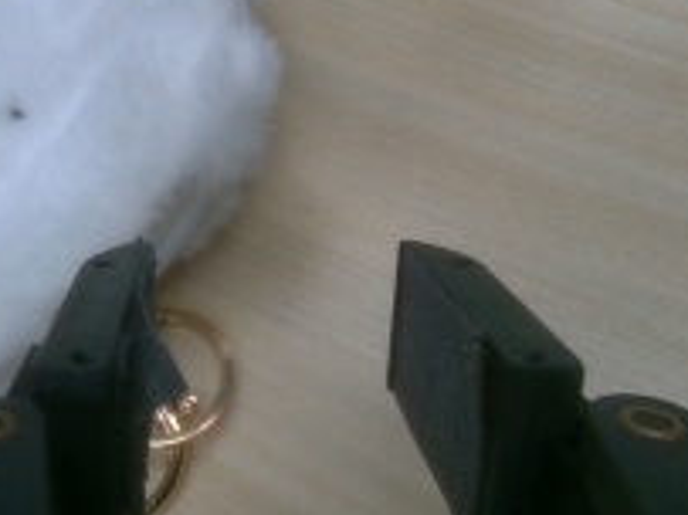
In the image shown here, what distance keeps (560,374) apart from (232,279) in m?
0.091

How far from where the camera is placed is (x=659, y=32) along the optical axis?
6.58 inches

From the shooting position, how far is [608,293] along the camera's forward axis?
0.487 ft

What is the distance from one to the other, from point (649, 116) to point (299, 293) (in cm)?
7.8

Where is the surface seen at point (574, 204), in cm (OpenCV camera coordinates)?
(4.4, -1.0, 15.5)

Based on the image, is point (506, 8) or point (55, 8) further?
point (506, 8)

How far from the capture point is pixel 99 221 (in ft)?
0.422

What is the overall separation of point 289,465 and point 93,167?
0.223 ft

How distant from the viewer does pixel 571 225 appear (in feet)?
0.504

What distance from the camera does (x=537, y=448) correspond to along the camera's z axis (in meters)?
0.078

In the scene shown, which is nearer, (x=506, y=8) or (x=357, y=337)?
(x=357, y=337)

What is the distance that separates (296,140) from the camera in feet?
0.545

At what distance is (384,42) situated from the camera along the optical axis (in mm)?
173

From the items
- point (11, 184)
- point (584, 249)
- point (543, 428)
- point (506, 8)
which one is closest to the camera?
point (543, 428)

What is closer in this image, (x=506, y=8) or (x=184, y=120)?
(x=184, y=120)

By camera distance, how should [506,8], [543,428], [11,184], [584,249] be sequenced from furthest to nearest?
1. [506,8]
2. [584,249]
3. [11,184]
4. [543,428]

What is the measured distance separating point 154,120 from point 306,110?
0.141 feet

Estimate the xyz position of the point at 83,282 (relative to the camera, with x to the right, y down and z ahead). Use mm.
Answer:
(-32, 3, 87)

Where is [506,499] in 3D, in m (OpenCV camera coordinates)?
(0.016, 0.025, 0.079)

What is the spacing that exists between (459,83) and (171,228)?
0.071 metres

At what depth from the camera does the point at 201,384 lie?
14.8 cm

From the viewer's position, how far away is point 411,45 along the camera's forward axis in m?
0.172
